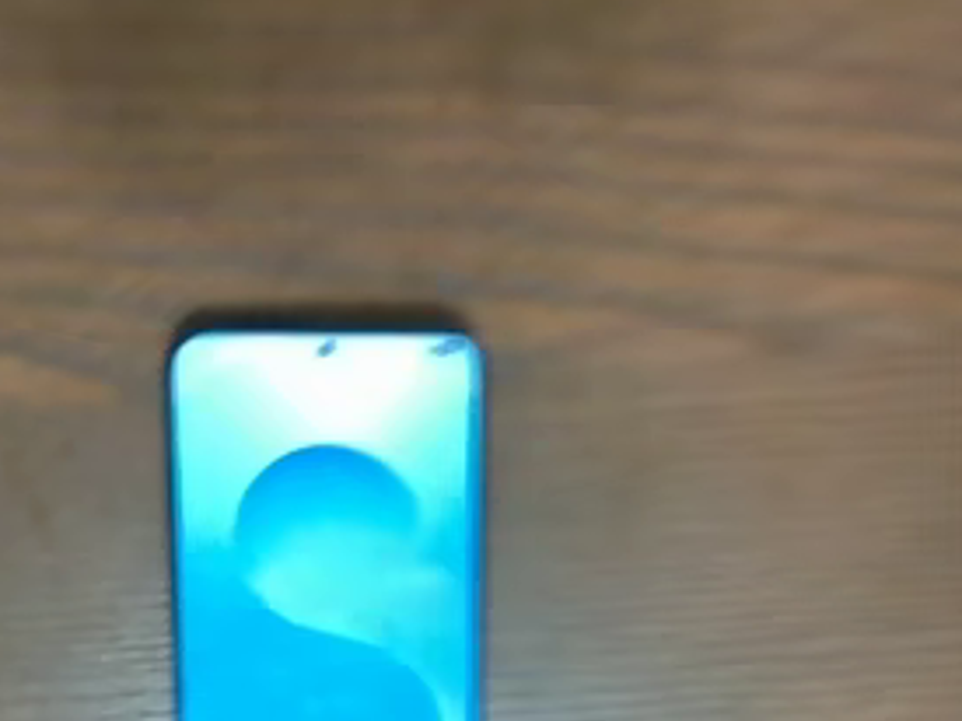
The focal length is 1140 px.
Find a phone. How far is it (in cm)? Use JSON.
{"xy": [323, 411], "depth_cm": 27.0}
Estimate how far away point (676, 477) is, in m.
0.29
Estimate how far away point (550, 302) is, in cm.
28.1
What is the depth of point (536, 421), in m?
0.28
